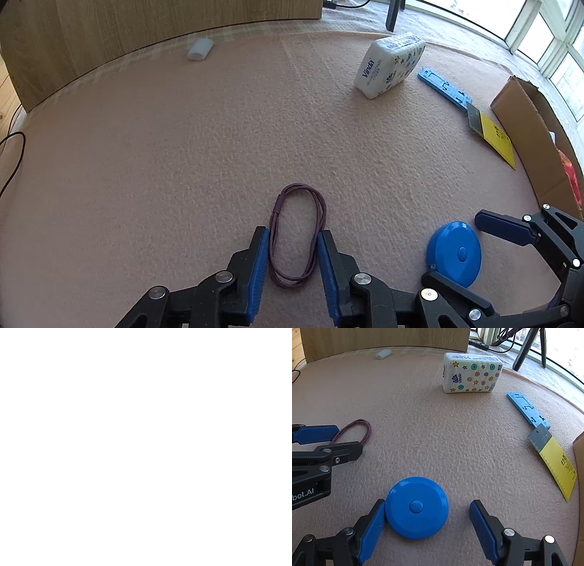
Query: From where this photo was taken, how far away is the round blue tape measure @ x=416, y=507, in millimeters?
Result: 102 millimetres
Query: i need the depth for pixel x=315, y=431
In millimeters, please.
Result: 117 millimetres
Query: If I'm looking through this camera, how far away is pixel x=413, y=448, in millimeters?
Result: 145 millimetres
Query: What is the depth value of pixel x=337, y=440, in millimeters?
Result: 146 millimetres
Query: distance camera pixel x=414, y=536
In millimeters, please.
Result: 94 millimetres
